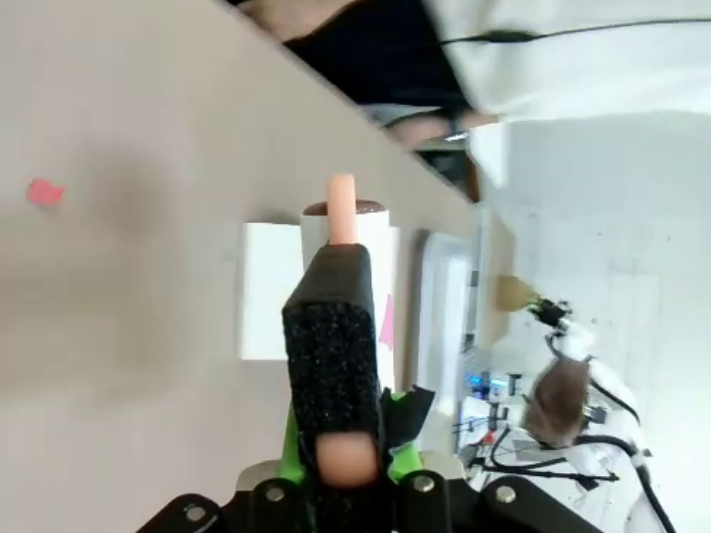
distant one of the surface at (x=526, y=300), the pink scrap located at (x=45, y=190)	the surface at (x=526, y=300)
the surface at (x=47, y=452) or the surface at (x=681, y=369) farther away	the surface at (x=681, y=369)
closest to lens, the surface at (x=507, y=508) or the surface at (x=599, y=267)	the surface at (x=507, y=508)
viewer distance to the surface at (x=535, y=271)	12 feet
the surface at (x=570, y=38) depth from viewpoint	2 feet
